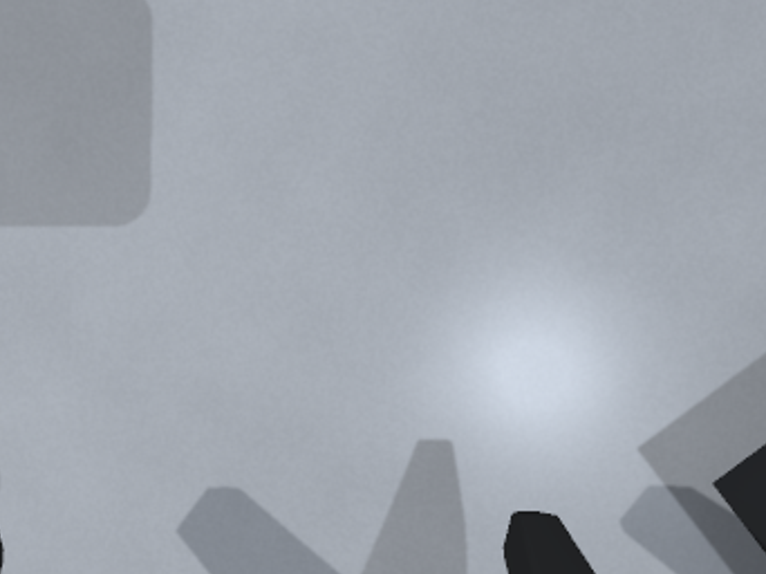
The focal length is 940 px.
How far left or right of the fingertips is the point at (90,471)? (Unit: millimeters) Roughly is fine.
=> 24 to the left
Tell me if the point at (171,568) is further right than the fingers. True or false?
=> false
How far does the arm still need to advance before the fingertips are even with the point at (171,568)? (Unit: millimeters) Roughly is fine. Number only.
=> 14
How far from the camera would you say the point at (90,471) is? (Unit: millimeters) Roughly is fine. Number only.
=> 142
